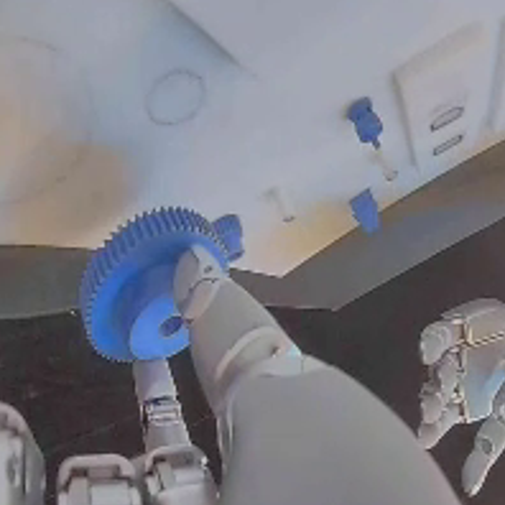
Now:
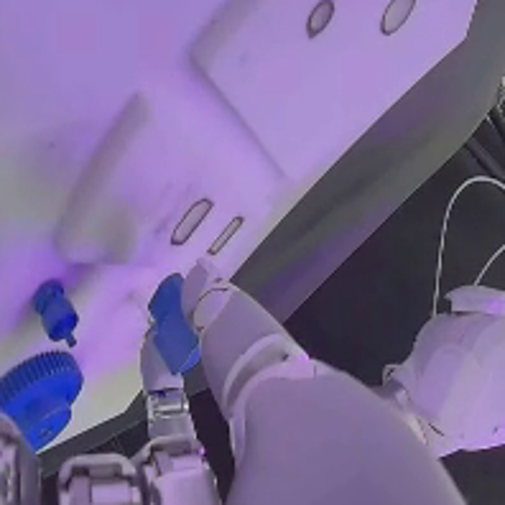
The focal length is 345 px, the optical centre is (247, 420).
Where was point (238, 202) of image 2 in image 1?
[460, 132]
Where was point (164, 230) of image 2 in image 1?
[429, 120]
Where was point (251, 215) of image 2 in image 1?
[457, 147]
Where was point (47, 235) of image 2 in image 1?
[390, 74]
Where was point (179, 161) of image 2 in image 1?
[462, 82]
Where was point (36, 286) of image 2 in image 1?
[358, 103]
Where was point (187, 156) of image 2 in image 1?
[466, 82]
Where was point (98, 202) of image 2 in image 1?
[428, 75]
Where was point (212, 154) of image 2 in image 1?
[472, 89]
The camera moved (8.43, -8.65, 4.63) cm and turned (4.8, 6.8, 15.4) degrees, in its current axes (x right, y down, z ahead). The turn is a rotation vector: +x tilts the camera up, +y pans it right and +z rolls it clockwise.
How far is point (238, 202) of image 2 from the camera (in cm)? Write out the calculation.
Same point in image 1: (460, 132)
Lens distortion: too large to triangulate
Depth ~ 16.3 cm
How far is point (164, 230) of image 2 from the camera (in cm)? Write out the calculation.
Same point in image 1: (429, 120)
Lens distortion: too large to triangulate
Depth ~ 13.7 cm
